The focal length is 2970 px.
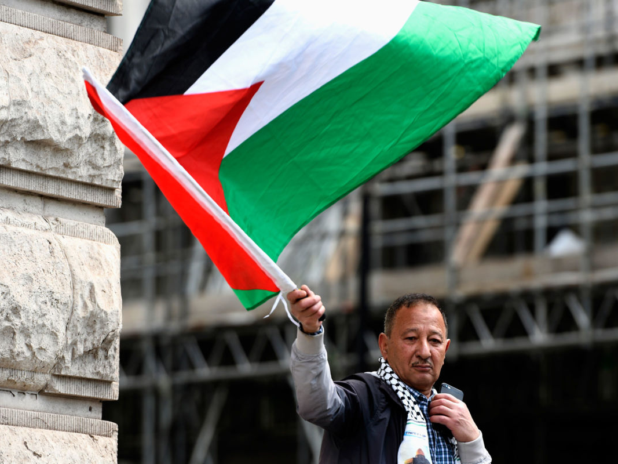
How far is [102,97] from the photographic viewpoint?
8167 millimetres

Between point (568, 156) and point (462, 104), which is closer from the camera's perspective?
point (462, 104)

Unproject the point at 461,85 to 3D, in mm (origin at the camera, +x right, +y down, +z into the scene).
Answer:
(492, -470, 9560)

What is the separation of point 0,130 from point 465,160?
31.2 meters

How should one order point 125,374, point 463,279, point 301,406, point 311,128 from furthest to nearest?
1. point 125,374
2. point 463,279
3. point 311,128
4. point 301,406

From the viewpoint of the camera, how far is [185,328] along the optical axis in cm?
3866

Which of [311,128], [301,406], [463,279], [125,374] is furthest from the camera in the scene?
[125,374]

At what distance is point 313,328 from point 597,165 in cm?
2746

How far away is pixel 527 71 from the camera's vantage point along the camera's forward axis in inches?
1472

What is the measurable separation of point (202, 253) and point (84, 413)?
31.5 metres

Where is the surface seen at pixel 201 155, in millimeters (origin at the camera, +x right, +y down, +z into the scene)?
(-315, -224, 8736)

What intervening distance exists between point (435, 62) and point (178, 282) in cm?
3103

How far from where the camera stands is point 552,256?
113 ft

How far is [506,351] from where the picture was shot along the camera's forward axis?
34.2m

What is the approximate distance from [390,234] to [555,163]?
5.05 m

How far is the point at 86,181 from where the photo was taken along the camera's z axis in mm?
9035

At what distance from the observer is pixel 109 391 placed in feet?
29.8

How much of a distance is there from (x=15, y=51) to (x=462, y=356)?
27.3 meters

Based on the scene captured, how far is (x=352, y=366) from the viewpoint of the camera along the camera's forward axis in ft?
116

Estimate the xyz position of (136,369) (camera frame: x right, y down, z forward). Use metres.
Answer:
(-2.47, 1.96, 42.48)

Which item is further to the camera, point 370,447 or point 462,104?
point 462,104

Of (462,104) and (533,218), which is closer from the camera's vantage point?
(462,104)

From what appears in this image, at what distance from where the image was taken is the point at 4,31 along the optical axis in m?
8.68
